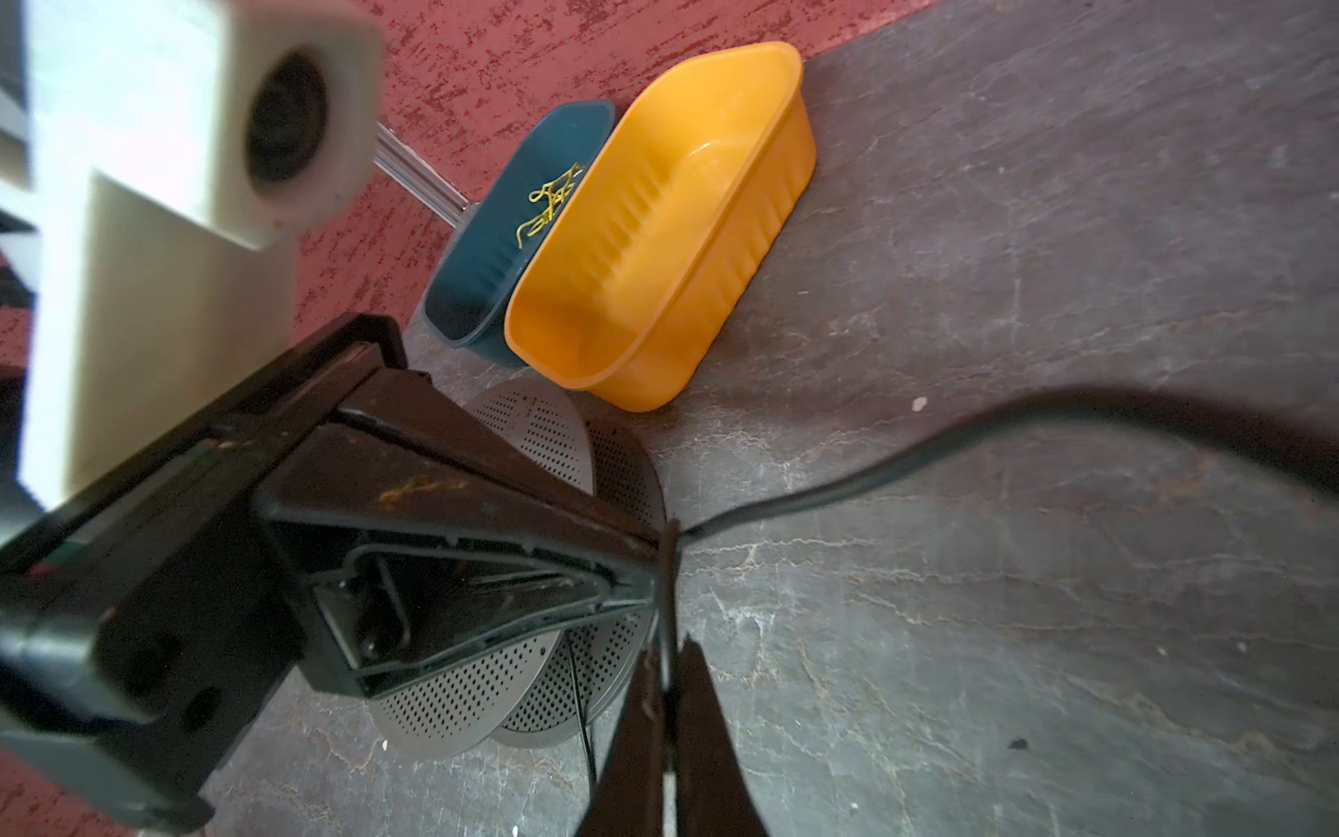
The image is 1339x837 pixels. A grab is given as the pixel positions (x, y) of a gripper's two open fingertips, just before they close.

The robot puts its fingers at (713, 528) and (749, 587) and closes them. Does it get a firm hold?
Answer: No

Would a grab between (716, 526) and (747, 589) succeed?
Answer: No

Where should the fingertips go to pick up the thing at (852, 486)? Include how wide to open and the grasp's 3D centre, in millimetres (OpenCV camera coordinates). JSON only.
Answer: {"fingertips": [[773, 484], [803, 534]], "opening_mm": 29, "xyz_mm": [65, 49, 240]}

